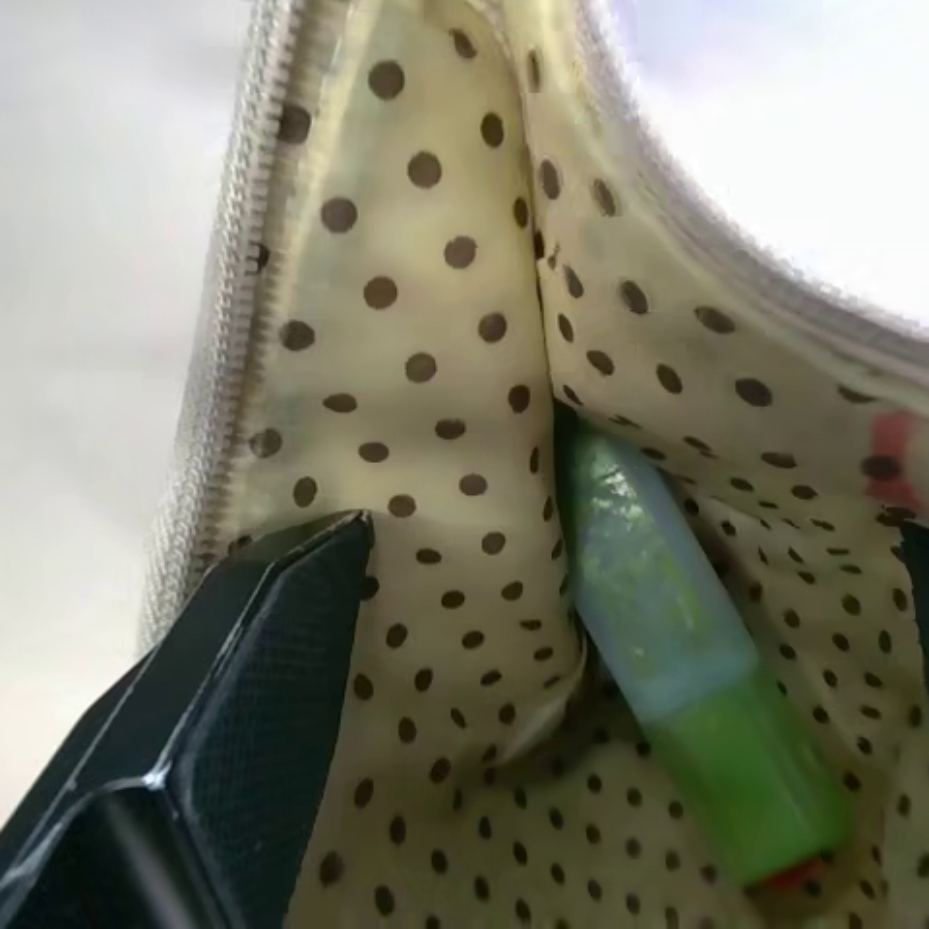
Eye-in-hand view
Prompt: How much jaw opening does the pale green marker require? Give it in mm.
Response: 21 millimetres.

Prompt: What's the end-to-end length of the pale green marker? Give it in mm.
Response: 69 millimetres.

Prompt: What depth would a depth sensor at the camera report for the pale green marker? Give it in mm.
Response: 109 millimetres.

